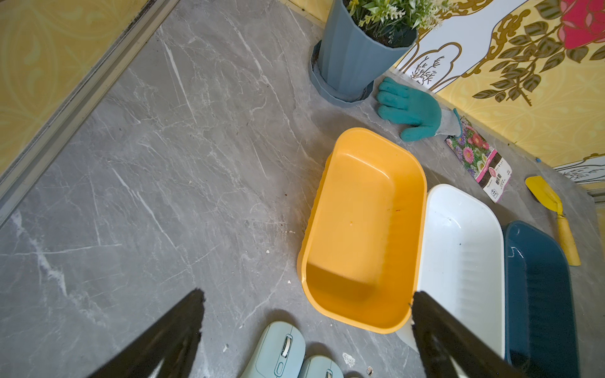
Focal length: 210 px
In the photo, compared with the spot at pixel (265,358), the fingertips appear higher.
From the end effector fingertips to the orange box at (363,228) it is 27.3 centimeters.
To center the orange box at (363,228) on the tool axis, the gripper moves 9.8 centimeters right and 13.2 centimeters down.
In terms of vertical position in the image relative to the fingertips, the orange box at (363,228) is further up.
